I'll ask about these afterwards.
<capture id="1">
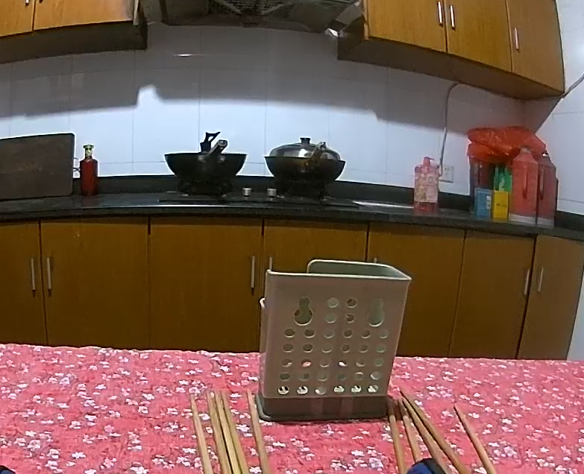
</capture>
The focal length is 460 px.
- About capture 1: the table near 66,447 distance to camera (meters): 0.31
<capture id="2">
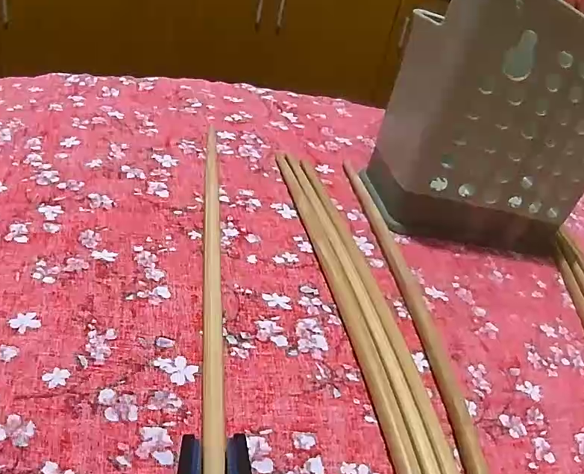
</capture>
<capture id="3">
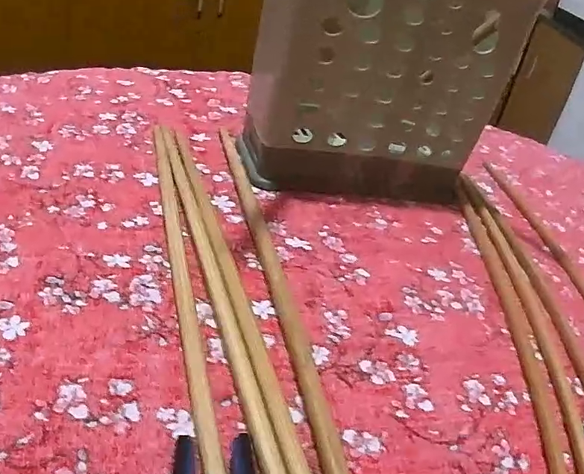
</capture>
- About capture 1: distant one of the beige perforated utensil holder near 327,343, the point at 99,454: beige perforated utensil holder near 327,343
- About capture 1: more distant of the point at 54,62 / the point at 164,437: point at 54,62
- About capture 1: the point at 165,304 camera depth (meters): 1.50
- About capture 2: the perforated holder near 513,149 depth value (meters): 0.21
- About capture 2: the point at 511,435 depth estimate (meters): 0.15
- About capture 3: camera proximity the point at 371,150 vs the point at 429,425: point at 429,425
